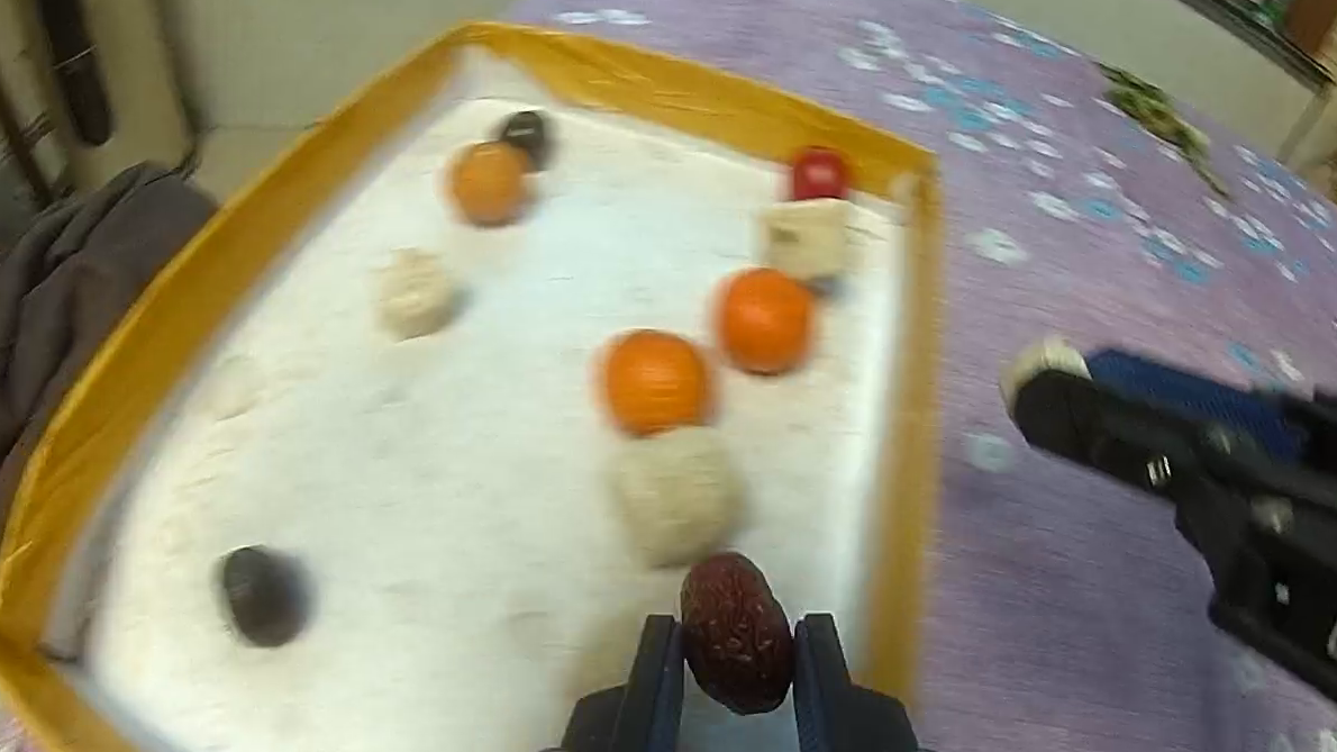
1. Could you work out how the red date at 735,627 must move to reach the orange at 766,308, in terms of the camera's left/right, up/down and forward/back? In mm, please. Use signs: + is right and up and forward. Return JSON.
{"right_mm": 10, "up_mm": 77, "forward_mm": 96}
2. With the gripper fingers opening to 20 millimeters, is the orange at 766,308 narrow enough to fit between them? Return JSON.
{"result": false}
